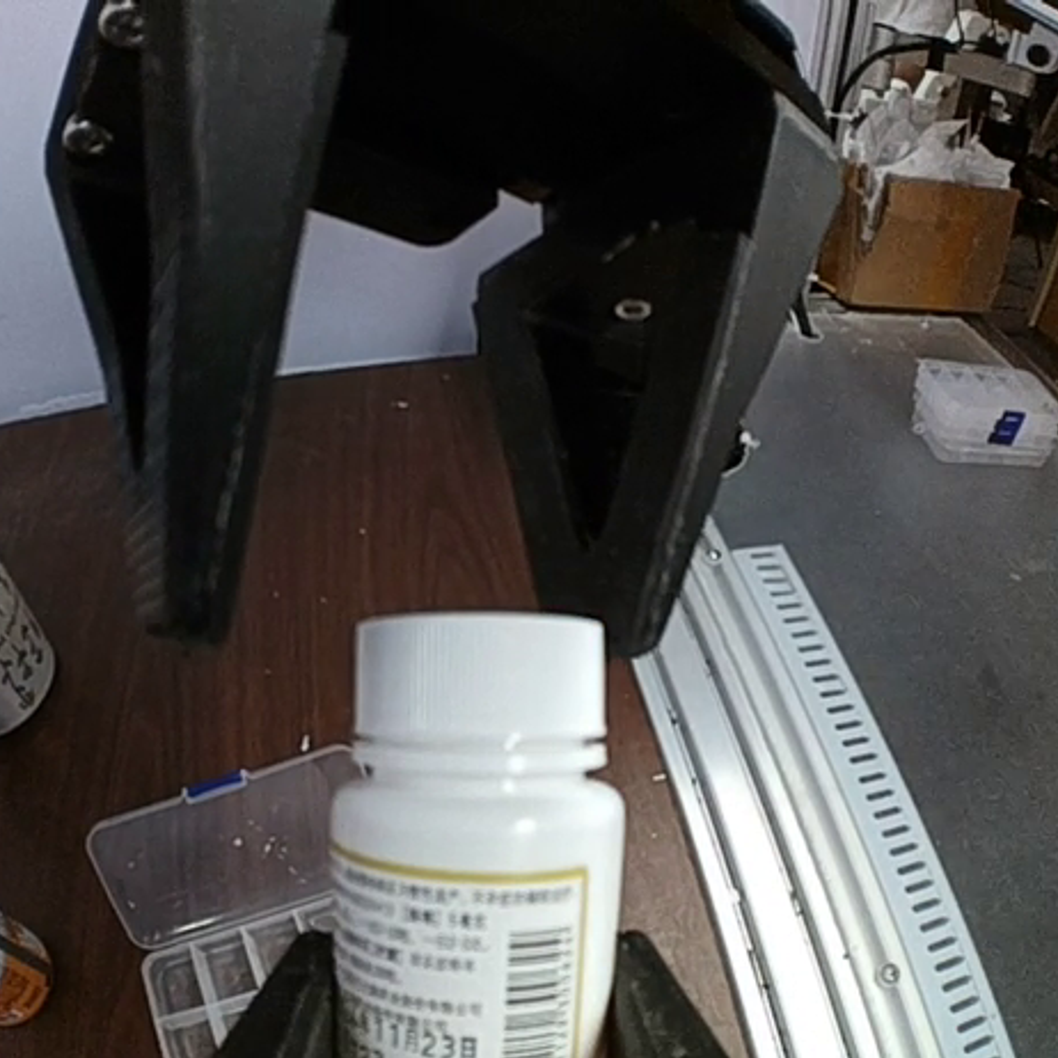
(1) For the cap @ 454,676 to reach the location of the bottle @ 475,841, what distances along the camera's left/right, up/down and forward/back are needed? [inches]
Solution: Right: 0.1 inches, down: 0.6 inches, back: 0.2 inches.
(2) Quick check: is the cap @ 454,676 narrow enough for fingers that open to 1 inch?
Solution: Yep.
